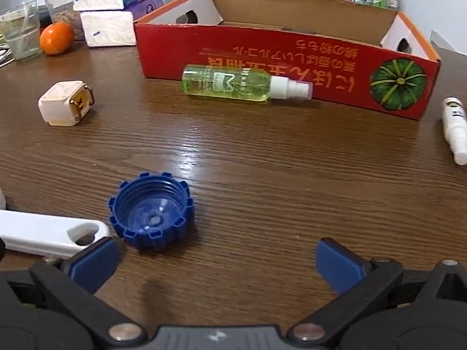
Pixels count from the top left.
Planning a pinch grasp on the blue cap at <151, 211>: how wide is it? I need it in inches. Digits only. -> 2.0
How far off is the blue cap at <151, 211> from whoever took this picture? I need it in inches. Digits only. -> 7.7
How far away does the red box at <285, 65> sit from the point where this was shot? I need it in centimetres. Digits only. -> 29.4
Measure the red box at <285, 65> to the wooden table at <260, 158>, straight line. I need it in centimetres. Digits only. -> 11.0
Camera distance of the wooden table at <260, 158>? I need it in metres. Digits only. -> 0.246
